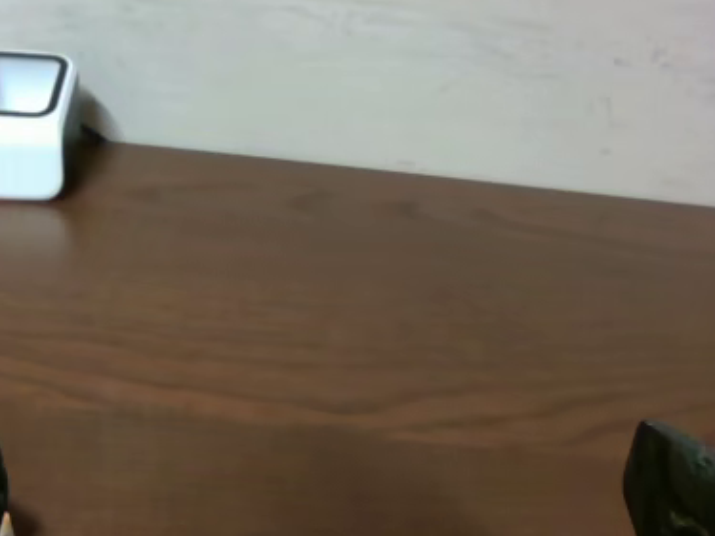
So how far is the point at (311, 203) from the point at (147, 140) in centimeters?
18.6 cm
So how far away from us is the point at (311, 203) in this picture in centimeters?
53.3 cm
Could you estimate how far the point at (468, 61) is from the camera in centimeters?
56.2 cm
What's the depth of the point at (551, 138) in this frame in centimeters?
60.5 cm
please estimate depth for the point at (551, 369)
[centimeters]
39.2 cm
